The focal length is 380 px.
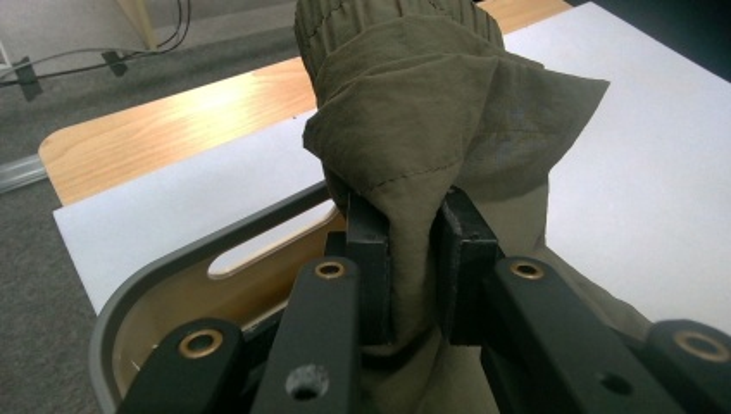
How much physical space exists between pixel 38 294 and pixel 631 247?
1.251m

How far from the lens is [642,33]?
592mm

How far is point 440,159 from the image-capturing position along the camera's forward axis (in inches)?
3.24

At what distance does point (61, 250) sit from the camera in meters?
1.015

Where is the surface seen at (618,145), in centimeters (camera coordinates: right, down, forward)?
(28.8, -7.0, 42.4)

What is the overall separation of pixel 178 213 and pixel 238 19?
1.653 metres

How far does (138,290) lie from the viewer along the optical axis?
6.40 inches

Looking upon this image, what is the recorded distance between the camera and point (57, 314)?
3.044ft

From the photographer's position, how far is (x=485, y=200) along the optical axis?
116mm

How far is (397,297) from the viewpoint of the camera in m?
0.087

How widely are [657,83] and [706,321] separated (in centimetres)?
36.0

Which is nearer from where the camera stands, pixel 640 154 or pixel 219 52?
pixel 640 154

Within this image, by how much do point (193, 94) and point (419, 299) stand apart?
38.0 centimetres

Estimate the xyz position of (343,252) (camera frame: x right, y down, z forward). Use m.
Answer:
(-0.005, 0.010, 0.081)

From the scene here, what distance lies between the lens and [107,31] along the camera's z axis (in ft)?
4.602

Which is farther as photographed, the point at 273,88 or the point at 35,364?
the point at 35,364

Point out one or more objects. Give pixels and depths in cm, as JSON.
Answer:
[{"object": "garment", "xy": [414, 156], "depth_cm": 8.1}]

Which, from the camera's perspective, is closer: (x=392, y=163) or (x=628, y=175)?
(x=392, y=163)
